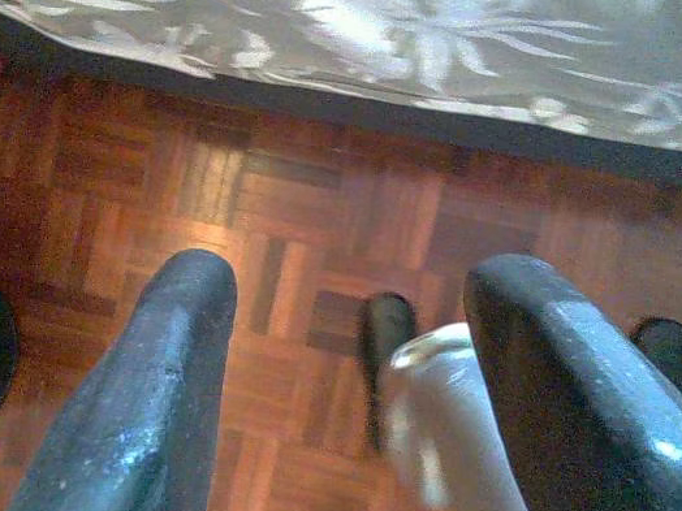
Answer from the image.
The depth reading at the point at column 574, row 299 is three inches.
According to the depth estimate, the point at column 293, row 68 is seventeen inches from the camera.
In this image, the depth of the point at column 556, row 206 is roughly twenty-seven inches.
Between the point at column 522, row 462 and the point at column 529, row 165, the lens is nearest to the point at column 522, row 462.
